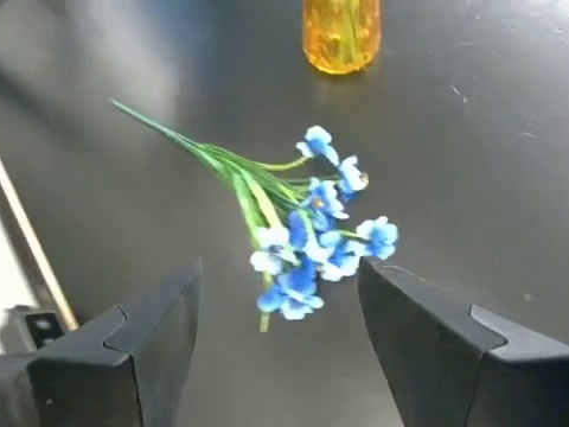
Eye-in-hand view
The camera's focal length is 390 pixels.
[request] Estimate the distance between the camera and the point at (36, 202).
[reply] Around 15.0 in
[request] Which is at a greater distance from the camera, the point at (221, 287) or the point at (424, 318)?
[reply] The point at (221, 287)
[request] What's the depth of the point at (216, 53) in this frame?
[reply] Around 15.3 in
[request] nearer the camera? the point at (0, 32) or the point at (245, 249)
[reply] The point at (245, 249)
